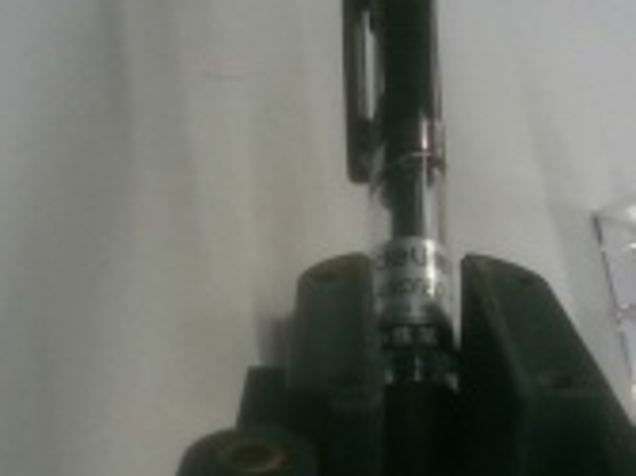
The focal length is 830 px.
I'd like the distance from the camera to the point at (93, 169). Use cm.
Approx. 16.6 centimeters.
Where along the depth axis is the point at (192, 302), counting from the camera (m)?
Approx. 0.171 meters.
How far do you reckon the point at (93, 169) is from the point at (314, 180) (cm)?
Approx. 6.3 centimeters.
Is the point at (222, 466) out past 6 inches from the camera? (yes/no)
No.
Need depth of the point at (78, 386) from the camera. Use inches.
Approx. 5.8 inches.
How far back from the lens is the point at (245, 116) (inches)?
Approx. 7.9 inches.
